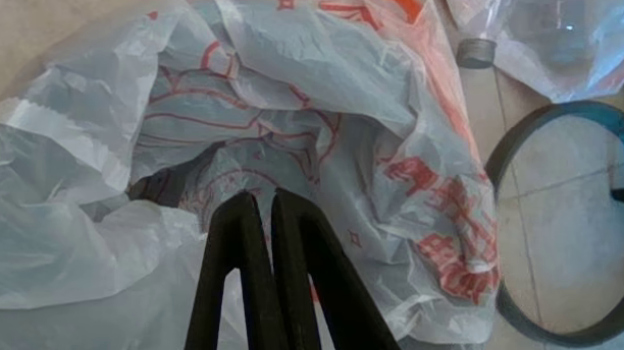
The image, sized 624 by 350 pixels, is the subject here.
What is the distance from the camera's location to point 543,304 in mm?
732

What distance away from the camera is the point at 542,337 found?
729mm

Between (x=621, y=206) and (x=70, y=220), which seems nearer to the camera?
(x=70, y=220)

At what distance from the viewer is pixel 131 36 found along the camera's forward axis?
0.783 ft

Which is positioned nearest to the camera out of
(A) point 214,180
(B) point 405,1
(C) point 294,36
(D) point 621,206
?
(C) point 294,36

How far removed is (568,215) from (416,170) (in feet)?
1.625

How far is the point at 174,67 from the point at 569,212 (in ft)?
1.938

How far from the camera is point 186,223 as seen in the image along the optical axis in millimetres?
376

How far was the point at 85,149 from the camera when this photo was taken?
0.803 feet

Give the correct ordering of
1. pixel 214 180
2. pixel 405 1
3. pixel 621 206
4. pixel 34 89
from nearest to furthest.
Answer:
1. pixel 34 89
2. pixel 405 1
3. pixel 214 180
4. pixel 621 206

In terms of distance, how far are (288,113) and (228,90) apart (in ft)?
0.173

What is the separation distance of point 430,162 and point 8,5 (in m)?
0.356

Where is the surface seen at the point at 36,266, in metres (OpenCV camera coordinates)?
(-0.106, 0.034, 0.239)

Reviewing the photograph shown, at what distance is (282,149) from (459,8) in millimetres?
344

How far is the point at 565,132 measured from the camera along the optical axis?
29.31 inches

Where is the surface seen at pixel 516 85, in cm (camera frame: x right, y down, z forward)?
(19.7, -8.6, 70.4)

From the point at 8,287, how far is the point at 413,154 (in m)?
0.179

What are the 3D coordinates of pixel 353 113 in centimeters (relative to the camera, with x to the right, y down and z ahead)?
(1.8, -2.9, 32.3)

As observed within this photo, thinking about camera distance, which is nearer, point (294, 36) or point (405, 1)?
point (294, 36)

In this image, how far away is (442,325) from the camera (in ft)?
1.057

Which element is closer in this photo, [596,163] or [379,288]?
[379,288]

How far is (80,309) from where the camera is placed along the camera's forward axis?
0.841 ft

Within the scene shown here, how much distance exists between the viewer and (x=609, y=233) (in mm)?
776
